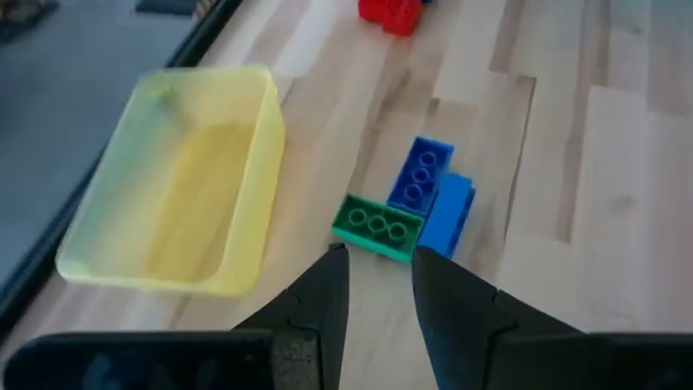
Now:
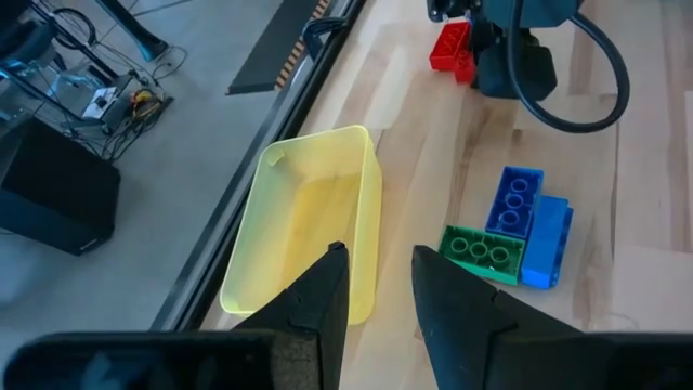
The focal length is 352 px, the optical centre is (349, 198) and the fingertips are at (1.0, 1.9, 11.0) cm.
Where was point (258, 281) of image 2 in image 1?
[119, 242]
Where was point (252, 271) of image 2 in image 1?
[112, 229]
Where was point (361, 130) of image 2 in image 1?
[263, 72]
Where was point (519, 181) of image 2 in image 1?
[428, 154]
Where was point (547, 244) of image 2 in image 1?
[445, 224]
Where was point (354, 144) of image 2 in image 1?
[254, 88]
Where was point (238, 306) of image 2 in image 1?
[88, 270]
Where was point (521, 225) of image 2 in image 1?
[423, 202]
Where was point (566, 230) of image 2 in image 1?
[466, 211]
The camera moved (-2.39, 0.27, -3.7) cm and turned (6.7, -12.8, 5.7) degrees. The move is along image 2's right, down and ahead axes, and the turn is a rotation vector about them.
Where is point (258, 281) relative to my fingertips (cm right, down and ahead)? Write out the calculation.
In image 1: (119, 242)
Lens distortion: small
Without the rotation = (119, 242) rotated by (-6.7, 12.8, -5.7) degrees = (221, 295)
Parallax in x = 221 − 258 = -37 px
Pixels from centre = 221 − 349 = -128 px
Depth = (focal length × move right − pixels from centre × move ahead) / parallax = (352 × (-2.39) − (-128) × (-3.7)) / (-37) = (-841.28 − 473.6) / (-37) = -1314.88 / (-37) = 35.5 cm
Right of the camera = (x − centre x) × depth / focal length = (258 − 349) × 35.5 / 352 = -9.2 cm
Down from the camera = (y − centre y) × depth / focal length = (281 − 198) × 35.5 / 352 = 8.4 cm
Offset = (right, down, depth) − fingertips = (-9.2, 8.4, 35.5) − (1.0, 1.9, 11.0) = (-10.2, 6.5, 24.5) cm
Between the fingers? no
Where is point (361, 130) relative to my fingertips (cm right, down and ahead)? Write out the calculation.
In image 1: (263, 72)
Lens distortion: small
Without the rotation = (263, 72) rotated by (-6.7, 12.8, -5.7) degrees = (335, 125)
Parallax in x = 335 − 361 = -26 px
Pixels from centre = 335 − 349 = -14 px
Depth = (focal length × move right − pixels from centre × move ahead) / parallax = (352 × (-2.39) − (-14) × (-3.7)) / (-26) = (-841.28 − 51.8) / (-26) = -893.08 / (-26) = 34.3 cm
Right of the camera = (x − centre x) × depth / focal length = (361 − 349) × 34.3 / 352 = 1.2 cm
Down from the camera = (y − centre y) × depth / focal length = (130 − 198) × 34.3 / 352 = -6.6 cm
Offset = (right, down, depth) − fingertips = (1.2, -6.6, 34.3) − (1.0, 1.9, 11.0) = (0.2, -8.5, 23.3) cm
Between the fingers? no
